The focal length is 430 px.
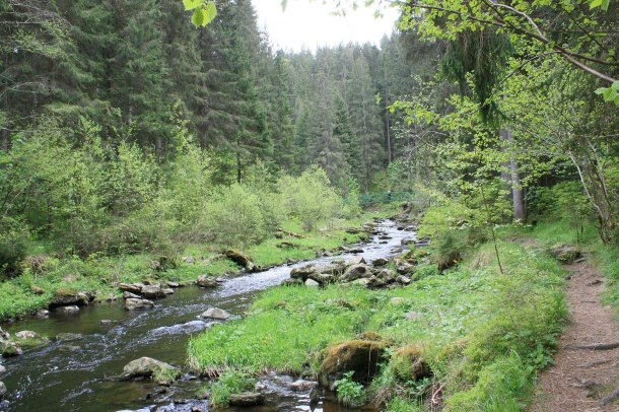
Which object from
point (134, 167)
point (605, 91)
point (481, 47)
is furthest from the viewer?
point (134, 167)

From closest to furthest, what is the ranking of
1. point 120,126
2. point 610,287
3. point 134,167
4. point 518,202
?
1. point 610,287
2. point 518,202
3. point 134,167
4. point 120,126

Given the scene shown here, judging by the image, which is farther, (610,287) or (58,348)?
(58,348)

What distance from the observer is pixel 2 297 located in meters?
13.1

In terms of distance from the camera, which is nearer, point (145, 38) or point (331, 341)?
point (331, 341)

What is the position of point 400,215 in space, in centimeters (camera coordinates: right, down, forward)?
(1067, 113, 5088)

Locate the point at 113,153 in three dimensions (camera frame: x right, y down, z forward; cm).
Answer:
(-970, -258, 2139)

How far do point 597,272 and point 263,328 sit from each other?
7615mm

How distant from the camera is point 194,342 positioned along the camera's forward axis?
9.83 metres

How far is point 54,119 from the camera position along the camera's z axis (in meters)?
19.3

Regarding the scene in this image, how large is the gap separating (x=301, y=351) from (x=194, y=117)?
28490mm

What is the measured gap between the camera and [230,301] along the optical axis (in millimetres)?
14859

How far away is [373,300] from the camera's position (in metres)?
12.0

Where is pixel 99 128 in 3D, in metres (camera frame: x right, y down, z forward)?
(-9.85, -3.65, 20.36)

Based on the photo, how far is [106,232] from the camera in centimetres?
1900

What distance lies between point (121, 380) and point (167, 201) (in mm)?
13770

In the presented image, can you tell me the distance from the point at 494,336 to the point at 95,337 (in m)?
9.76

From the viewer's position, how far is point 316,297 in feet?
42.5

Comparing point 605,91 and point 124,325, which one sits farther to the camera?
point 124,325

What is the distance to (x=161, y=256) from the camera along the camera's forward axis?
20109 mm

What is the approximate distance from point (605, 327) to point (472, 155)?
687 centimetres

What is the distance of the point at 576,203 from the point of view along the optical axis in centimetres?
1276

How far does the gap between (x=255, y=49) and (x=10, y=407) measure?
5247 centimetres
